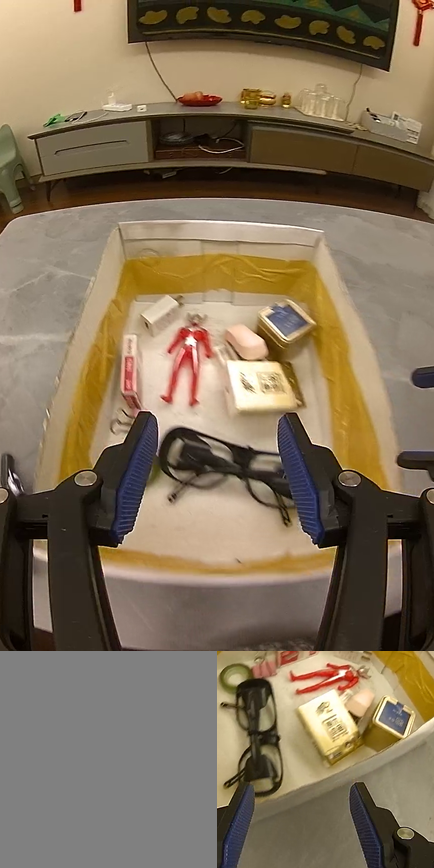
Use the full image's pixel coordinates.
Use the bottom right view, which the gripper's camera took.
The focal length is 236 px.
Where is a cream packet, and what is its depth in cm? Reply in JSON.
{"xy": [330, 728], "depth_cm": 24.1}
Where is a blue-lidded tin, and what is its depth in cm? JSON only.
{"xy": [394, 718], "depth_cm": 23.5}
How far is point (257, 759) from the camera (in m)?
0.24
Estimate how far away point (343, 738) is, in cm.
24.0
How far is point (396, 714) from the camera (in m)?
0.24
